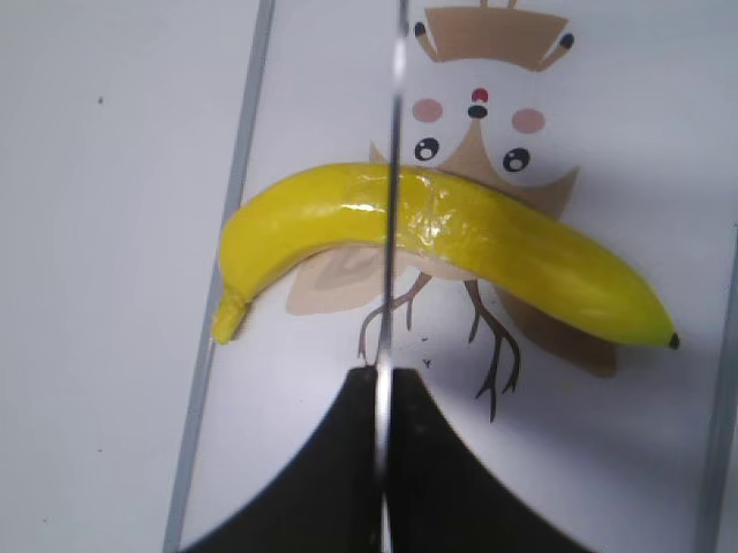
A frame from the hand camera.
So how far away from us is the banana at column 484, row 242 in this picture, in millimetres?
About 208 mm.
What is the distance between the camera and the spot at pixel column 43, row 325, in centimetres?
The spot at pixel column 43, row 325 sits about 27.8 cm away.
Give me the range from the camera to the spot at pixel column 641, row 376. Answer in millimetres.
The spot at pixel column 641, row 376 sits about 219 mm away.
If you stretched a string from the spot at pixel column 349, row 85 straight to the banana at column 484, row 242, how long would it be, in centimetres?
Just about 9.6 cm.
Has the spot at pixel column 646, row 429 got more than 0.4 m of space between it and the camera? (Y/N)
N
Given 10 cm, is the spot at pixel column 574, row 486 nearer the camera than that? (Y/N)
N
